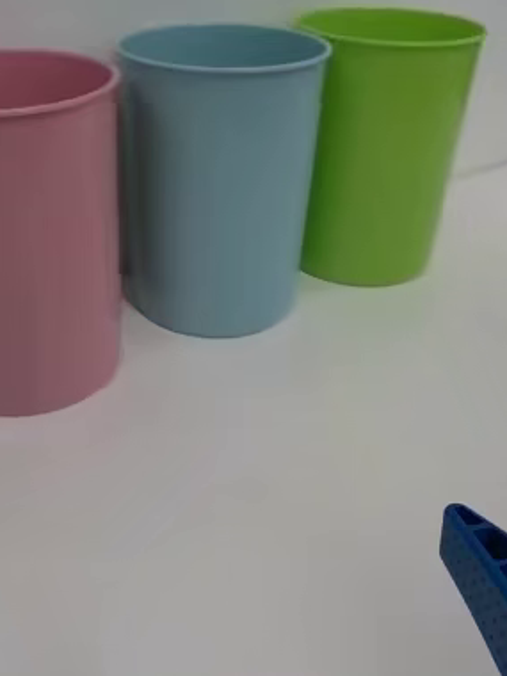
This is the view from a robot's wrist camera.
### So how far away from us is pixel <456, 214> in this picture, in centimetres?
Approximately 82.9 centimetres.

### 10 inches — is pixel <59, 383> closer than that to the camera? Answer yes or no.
No.

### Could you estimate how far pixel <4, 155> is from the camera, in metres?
Approximately 0.386 metres.

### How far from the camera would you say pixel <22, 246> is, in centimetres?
Approximately 42.4 centimetres.

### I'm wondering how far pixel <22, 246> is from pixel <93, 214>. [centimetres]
Approximately 5.4 centimetres.

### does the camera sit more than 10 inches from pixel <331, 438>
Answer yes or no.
Yes.

